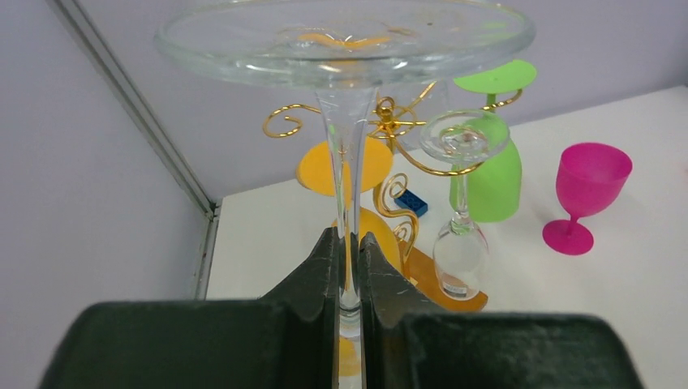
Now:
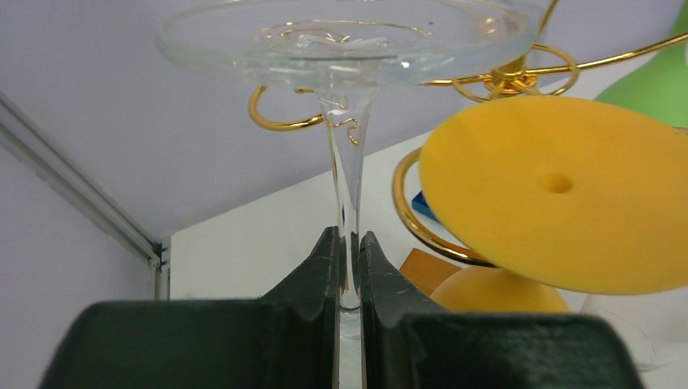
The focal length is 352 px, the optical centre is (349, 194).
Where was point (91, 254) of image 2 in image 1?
[171, 199]
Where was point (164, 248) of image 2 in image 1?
[217, 206]
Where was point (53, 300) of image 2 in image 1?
[148, 221]
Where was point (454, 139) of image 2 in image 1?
[322, 151]
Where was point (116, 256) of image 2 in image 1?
[185, 205]
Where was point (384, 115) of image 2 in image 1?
hidden
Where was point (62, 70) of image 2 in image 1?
[173, 79]
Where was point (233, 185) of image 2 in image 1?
[271, 167]
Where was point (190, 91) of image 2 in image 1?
[249, 99]
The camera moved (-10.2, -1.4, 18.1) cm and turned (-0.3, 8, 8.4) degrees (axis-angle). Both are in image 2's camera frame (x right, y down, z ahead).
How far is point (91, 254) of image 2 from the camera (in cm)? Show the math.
In image 1: (171, 199)
Lens distortion: small
Without the rotation = (171, 199) rotated by (0.3, -8, -8.4) degrees = (107, 230)
Parallax in y = 230 - 254 = -24 px
Pixels from centre = 230 - 194 = 36 px
Depth = (focal length · move down - pixels from centre · move ahead) / parallax = (352 · (-1.4) - 36 · 18.1) / (-24) = (-492.8 - 651.6) / (-24) = -1144.4 / (-24) = 47.7 cm
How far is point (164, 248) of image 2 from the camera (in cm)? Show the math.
In image 1: (217, 206)
Lens distortion: small
Without the rotation = (217, 206) rotated by (0.3, -8, -8.4) degrees = (161, 229)
Parallax in y = 229 - 248 = -19 px
Pixels from centre = 229 - 194 = 35 px
Depth = (focal length · move down - pixels from centre · move ahead) / parallax = (352 · (-1.4) - 35 · 18.1) / (-19) = (-492.8 - 633.5) / (-19) = -1126.3 / (-19) = 59.3 cm
